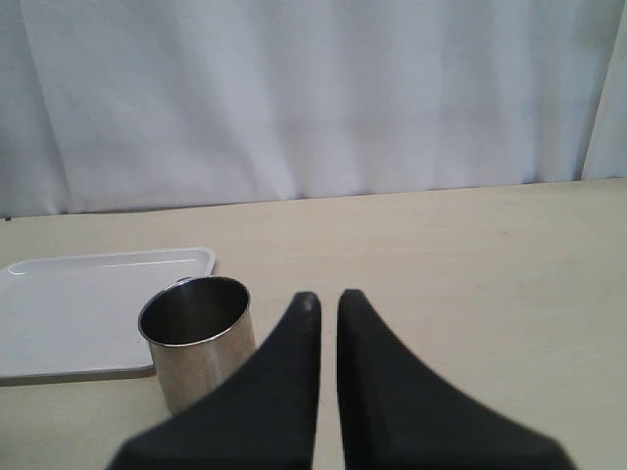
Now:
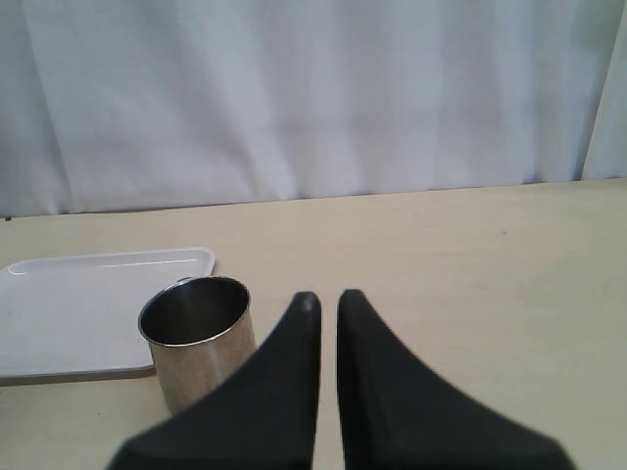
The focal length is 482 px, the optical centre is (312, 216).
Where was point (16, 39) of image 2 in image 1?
[15, 40]
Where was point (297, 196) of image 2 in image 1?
[297, 196]
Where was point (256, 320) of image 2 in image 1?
[256, 320]
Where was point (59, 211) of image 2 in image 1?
[58, 211]
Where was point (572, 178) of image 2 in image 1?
[572, 178]
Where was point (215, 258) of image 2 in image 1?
[214, 258]
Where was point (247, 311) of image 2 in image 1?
[247, 311]
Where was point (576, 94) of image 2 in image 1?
[576, 94]
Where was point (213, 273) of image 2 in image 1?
[212, 273]
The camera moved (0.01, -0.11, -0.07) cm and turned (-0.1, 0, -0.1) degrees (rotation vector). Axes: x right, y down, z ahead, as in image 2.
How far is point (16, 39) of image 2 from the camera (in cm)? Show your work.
In image 1: (15, 40)
Lens distortion: small
Corrected for the turn = (15, 40) rotated by (0.1, 0, 0.1) degrees = (15, 39)
Disparity in x = 15 - 16 = -1 px, too small to triangulate
Depth: about 63.6 cm
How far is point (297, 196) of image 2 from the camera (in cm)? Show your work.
In image 1: (297, 196)
Lens distortion: small
Corrected for the turn = (297, 196) rotated by (0.1, 0, 0.1) degrees = (297, 195)
Disparity in y = 195 - 196 = -1 px, too small to triangulate
Depth: about 72.4 cm
